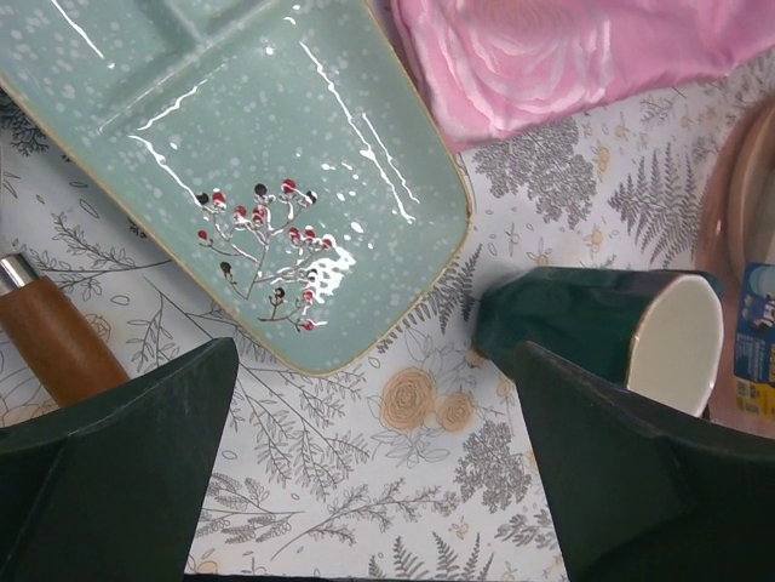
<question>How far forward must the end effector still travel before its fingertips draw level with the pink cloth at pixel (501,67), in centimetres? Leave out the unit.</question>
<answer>18.9</answer>
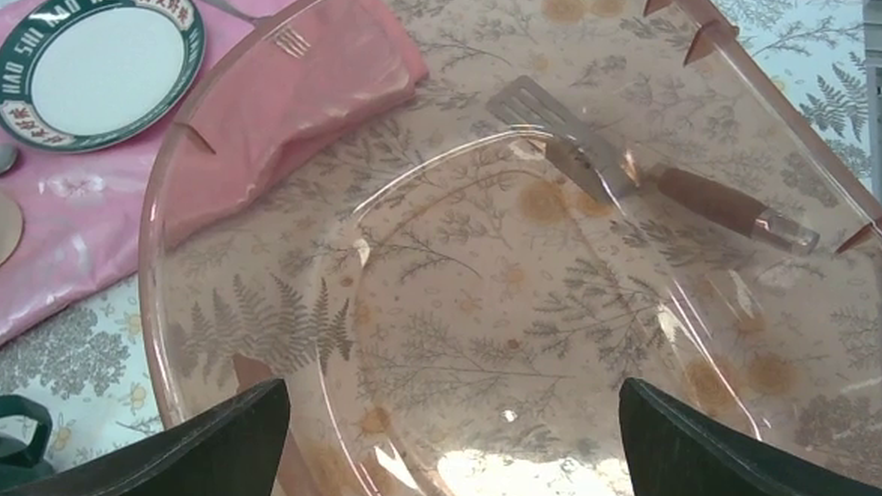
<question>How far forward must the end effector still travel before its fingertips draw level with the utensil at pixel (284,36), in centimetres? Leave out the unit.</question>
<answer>26.4</answer>
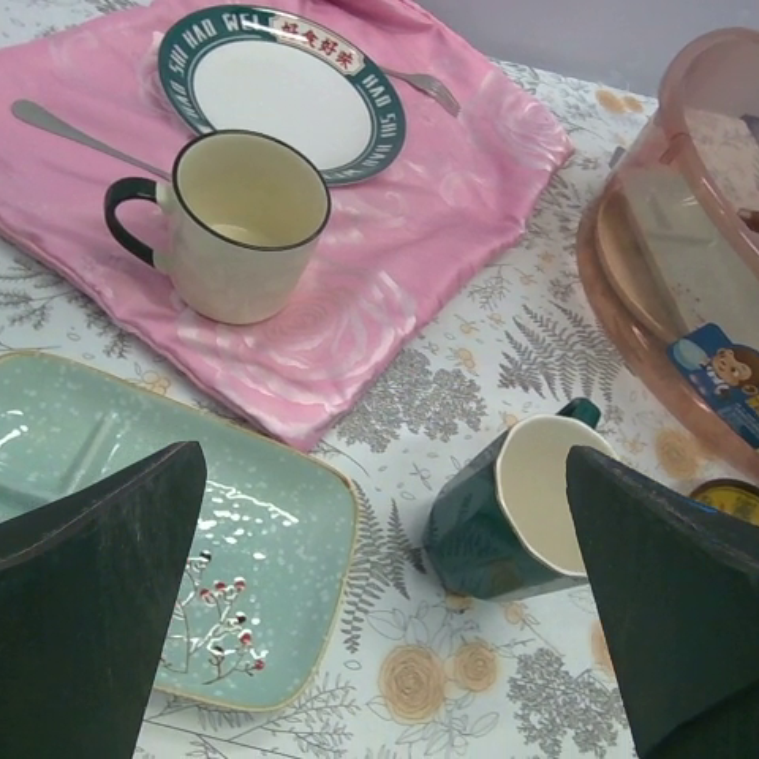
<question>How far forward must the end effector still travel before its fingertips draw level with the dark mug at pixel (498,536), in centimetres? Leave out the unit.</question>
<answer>4.9</answer>
